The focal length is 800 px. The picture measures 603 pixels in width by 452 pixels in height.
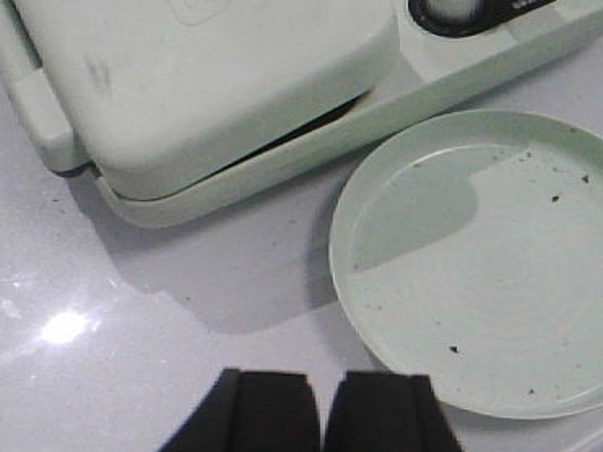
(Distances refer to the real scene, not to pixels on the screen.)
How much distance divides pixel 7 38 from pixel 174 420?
0.216 meters

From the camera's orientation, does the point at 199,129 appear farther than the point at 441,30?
No

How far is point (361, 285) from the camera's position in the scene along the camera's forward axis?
16.81 inches

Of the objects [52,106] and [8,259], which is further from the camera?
[8,259]

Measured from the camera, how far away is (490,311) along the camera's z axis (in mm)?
416

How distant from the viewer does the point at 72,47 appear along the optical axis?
39.5cm

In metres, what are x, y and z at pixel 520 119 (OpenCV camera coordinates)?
(0.127, -0.062, 0.463)

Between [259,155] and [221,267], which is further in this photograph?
[221,267]

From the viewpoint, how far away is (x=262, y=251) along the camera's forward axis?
1.465 feet

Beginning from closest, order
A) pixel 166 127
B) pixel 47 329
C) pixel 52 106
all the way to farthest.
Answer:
pixel 166 127
pixel 52 106
pixel 47 329

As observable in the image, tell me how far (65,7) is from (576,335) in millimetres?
305

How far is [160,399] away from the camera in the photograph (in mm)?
405

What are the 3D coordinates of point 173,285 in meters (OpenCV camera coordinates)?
(-0.070, 0.032, 0.438)

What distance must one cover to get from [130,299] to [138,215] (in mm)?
57

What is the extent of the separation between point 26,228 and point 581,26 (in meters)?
0.334

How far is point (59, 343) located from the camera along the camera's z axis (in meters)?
0.424

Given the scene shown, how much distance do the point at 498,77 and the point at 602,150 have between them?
7.2 cm

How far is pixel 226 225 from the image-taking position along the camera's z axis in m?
0.456

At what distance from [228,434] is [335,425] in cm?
1.7

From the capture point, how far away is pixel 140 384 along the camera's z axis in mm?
410

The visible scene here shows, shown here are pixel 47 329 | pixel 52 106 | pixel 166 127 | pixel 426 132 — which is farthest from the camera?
pixel 426 132

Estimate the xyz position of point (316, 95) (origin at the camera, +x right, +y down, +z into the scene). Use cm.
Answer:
(0.7, -6.2, 38.4)

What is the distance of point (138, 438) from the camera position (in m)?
0.395
